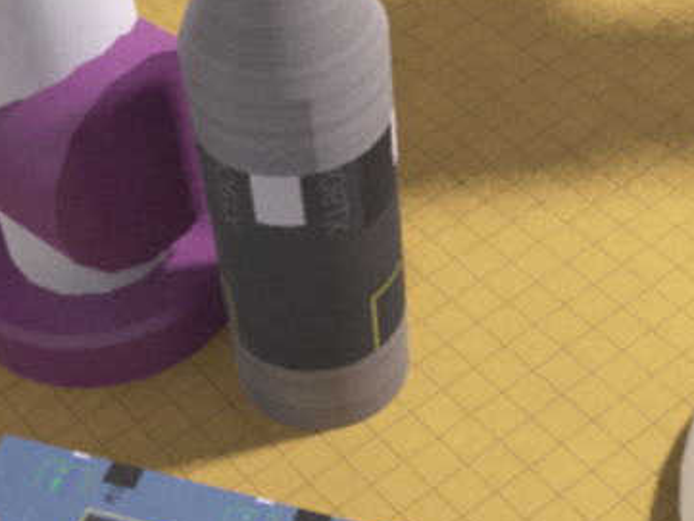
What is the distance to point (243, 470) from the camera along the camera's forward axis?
2.158 ft

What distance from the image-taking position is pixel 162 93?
0.615 m

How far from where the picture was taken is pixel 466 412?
670 mm

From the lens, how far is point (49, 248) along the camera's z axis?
0.665 metres

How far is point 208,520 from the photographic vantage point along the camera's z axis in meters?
0.551

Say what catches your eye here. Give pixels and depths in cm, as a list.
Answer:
- bottle [293,114]: 53.8 cm

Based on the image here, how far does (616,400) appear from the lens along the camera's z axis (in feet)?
2.192
